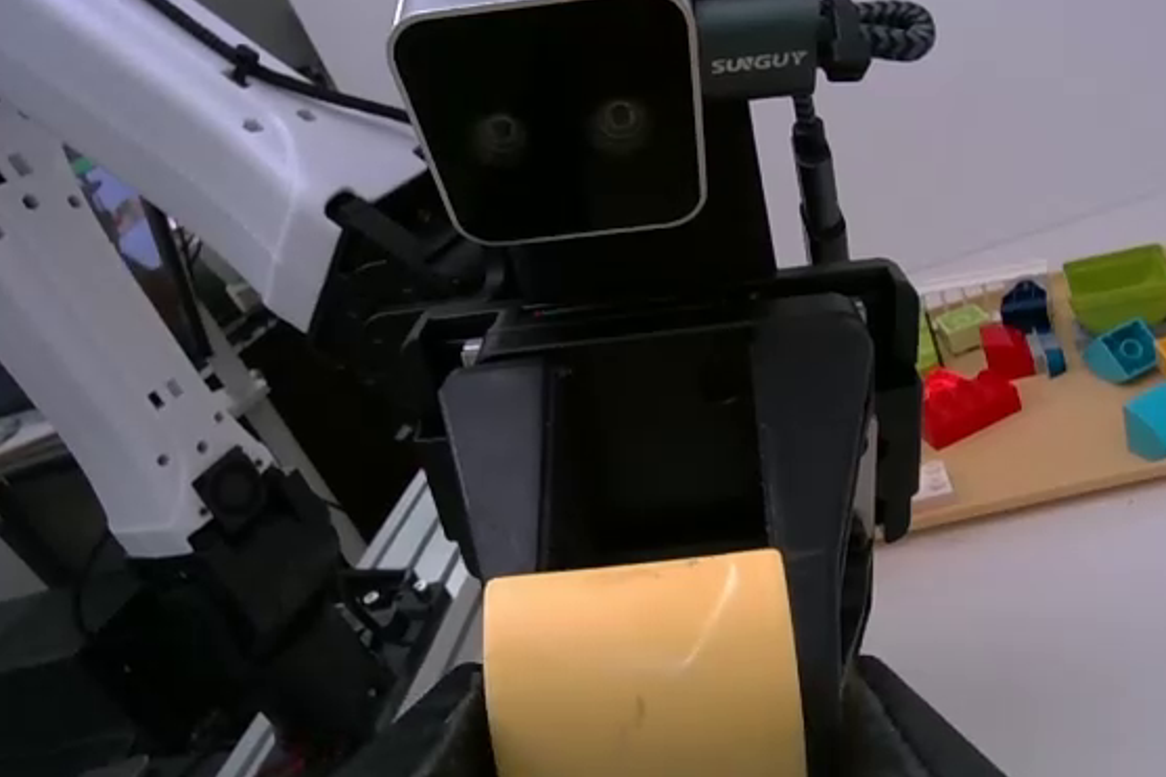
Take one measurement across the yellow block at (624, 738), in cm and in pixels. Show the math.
True span ≈ 3.3 cm
Edges: (494, 752), (800, 720)
Span in pixels = √((800 − 494)² + (752 − 720)²) = 308 px
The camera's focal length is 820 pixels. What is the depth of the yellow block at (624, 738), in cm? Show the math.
Depth = focal length × true span ÷ span in pixels = 820 × 3.3 ÷ 308 = 8.8 cm
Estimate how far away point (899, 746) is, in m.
0.073
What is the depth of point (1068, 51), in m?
0.687
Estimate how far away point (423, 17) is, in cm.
10.9
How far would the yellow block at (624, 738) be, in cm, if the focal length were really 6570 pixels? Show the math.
Depth = focal length × true span ÷ span in pixels = 6570 × 3.3 ÷ 308 = 70.4 cm
